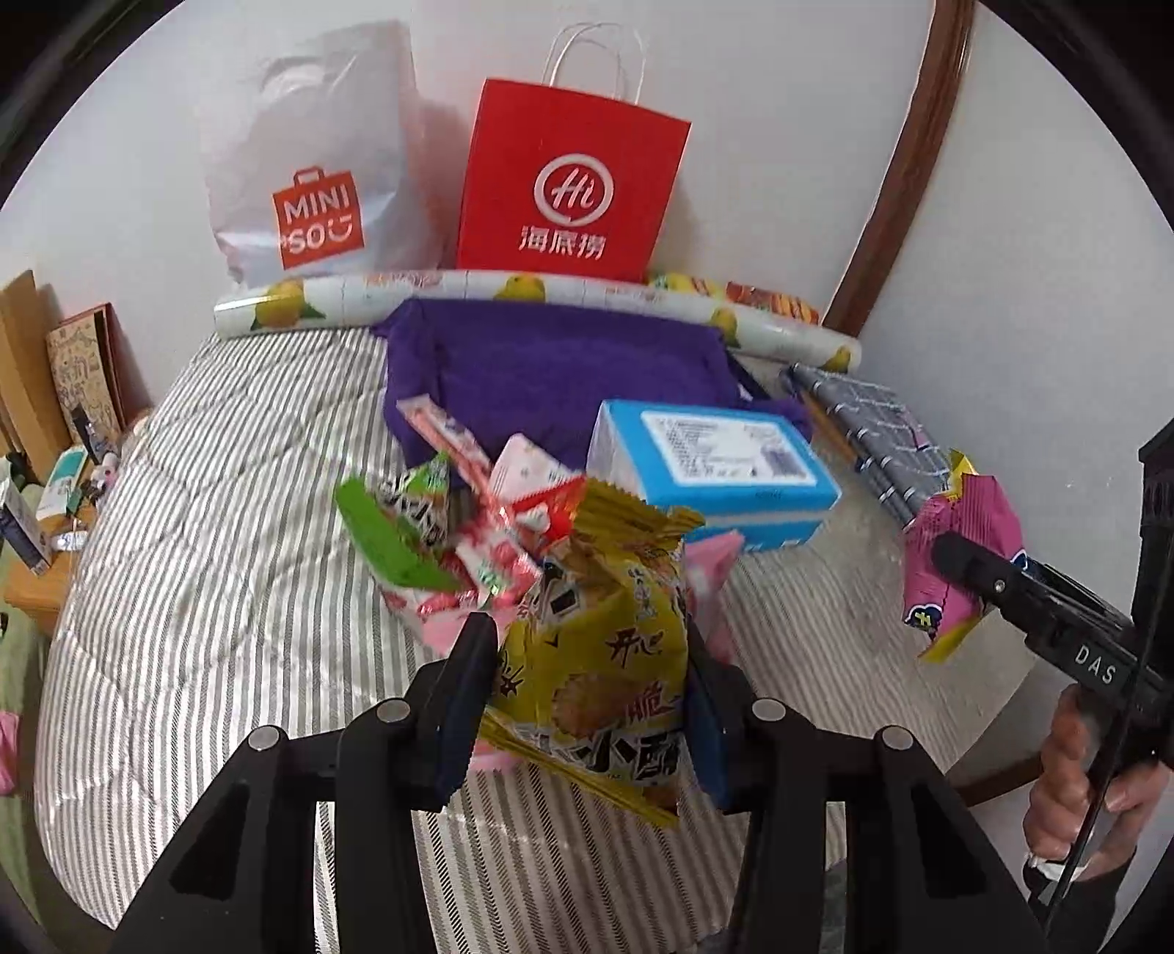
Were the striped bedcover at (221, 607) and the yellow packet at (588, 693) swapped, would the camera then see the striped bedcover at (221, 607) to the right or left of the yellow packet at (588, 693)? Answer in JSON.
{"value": "right"}
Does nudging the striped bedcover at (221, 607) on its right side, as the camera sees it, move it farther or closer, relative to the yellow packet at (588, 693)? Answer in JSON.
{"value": "farther"}
